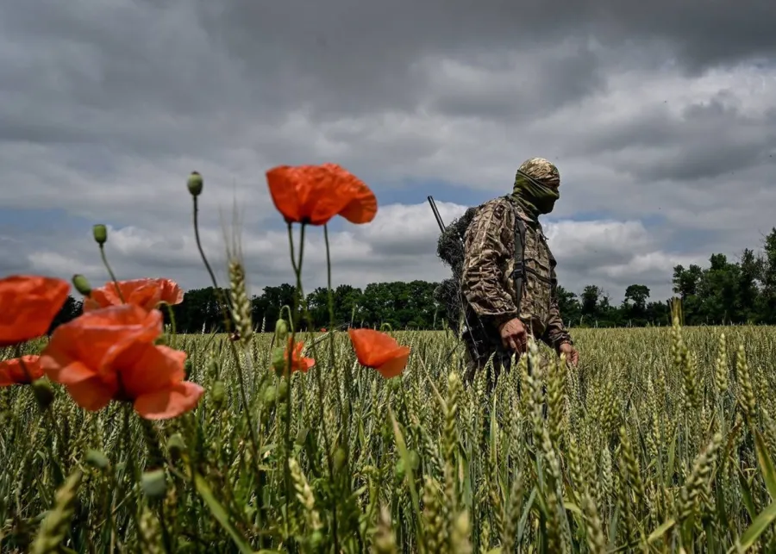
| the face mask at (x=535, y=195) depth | 3838 mm |
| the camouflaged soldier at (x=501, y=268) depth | 3610 mm |
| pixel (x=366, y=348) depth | 1846 mm |
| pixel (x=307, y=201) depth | 1599 mm |
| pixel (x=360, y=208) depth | 1671 mm |
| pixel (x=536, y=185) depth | 3829 mm |
